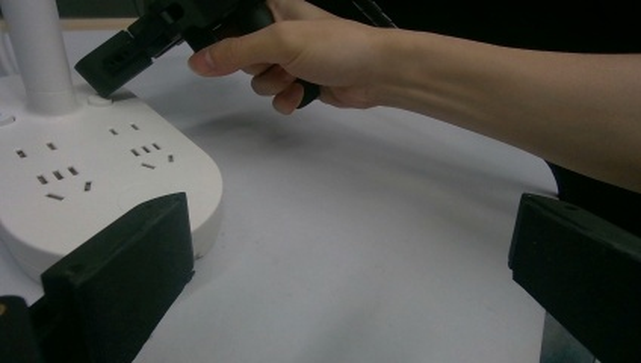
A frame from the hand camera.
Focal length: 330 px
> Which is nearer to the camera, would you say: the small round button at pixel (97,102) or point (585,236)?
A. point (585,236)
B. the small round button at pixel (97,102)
A.
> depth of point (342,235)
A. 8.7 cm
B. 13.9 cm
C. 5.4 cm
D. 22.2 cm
D.
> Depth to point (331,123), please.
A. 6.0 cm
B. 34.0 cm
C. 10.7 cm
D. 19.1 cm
B.
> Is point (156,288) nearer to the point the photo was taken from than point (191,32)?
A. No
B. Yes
B.
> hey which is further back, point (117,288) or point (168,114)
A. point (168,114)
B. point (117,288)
A.
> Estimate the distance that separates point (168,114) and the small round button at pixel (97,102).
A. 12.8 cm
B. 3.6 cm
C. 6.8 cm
C.
